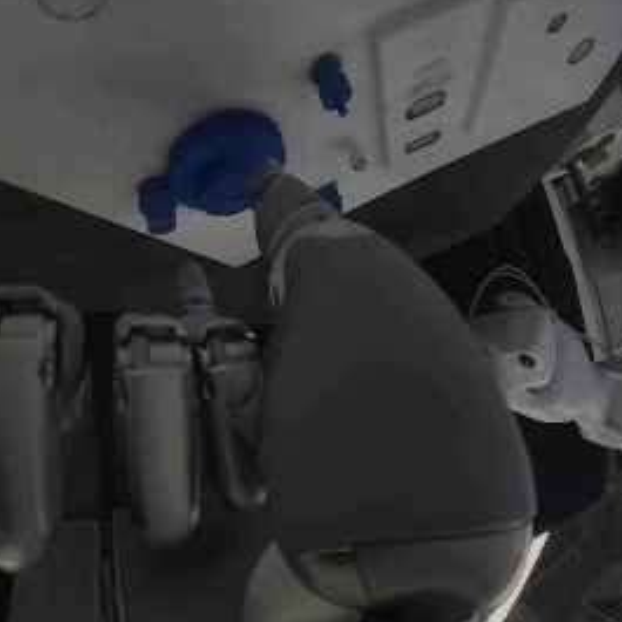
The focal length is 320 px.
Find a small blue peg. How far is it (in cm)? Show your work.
Location: (329, 80)
Endpoints: (321, 55), (344, 117)
Size in pixels = sqrt((344 - 321)^2 + (117 - 55)^2) = 66 px
Physical size ≈ 2.4 cm
Depth = focal length * physical size / size in pixels = 320 * 2.4 / 66 = 11.6 cm
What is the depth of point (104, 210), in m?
0.16
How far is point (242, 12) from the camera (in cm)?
9.2
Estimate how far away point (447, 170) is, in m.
0.27
